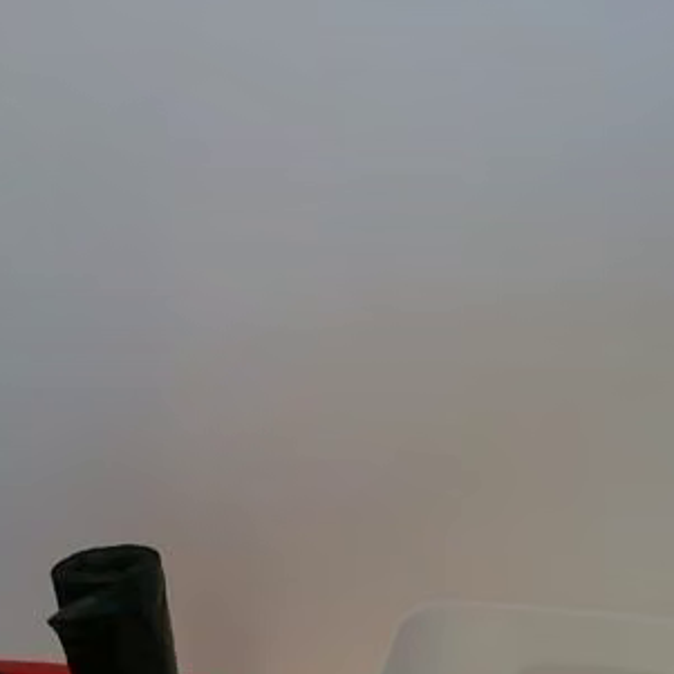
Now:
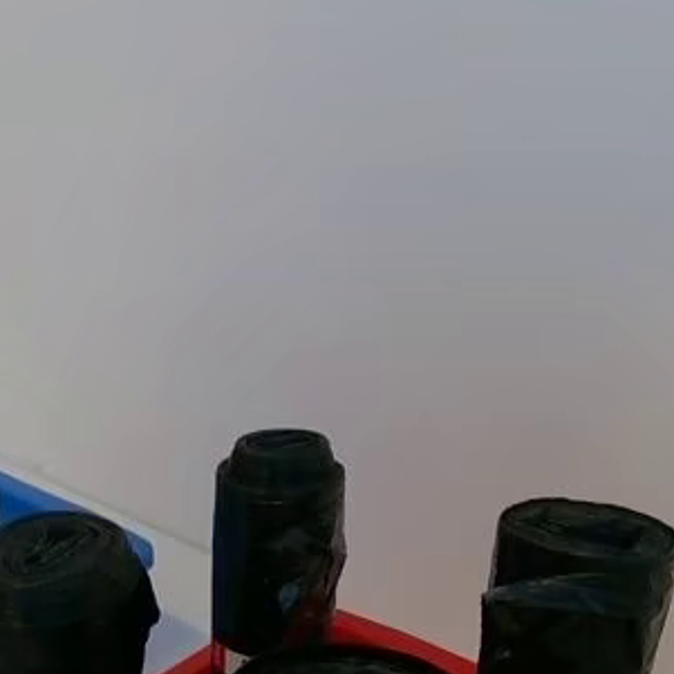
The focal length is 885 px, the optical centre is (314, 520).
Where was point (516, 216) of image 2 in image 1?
[61, 354]
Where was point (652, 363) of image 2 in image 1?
[176, 437]
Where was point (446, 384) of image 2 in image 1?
[49, 477]
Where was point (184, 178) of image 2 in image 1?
out of view
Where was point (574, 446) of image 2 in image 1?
[146, 502]
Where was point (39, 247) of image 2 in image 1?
out of view
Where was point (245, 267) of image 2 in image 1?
out of view
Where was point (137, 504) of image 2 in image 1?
out of view
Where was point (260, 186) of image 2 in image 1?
out of view
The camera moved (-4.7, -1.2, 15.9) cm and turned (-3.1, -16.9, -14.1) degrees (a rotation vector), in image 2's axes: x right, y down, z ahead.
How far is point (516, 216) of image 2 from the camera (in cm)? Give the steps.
Match in image 1: (61, 354)
Lens distortion: small
With the camera's turn undone = (61, 354) rotated by (3.1, 16.9, 14.1) degrees = (377, 286)
Parallax in x = 377 − 516 = -139 px
Pixels from centre = 377 − 314 = 63 px
Depth = (focal length × move right − pixels from centre × move ahead) ÷ parallax = (885 × (-4.7) − 63 × 15.9) ÷ (-139) = (-4159.5 − 1001.7) ÷ (-139) = -5161.2 ÷ (-139) = 37.1 cm
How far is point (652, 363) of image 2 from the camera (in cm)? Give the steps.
Match in image 1: (176, 437)
Lens distortion: small
With the camera's turn undone = (176, 437) rotated by (3.1, 16.9, 14.1) degrees = (467, 389)
Parallax in x = 467 − 652 = -185 px
Pixels from centre = 467 − 314 = 153 px
Depth = (focal length × move right − pixels from centre × move ahead) ÷ parallax = (885 × (-4.7) − 153 × 15.9) ÷ (-185) = (-4159.5 − 2432.7) ÷ (-185) = -6592.2 ÷ (-185) = 35.6 cm
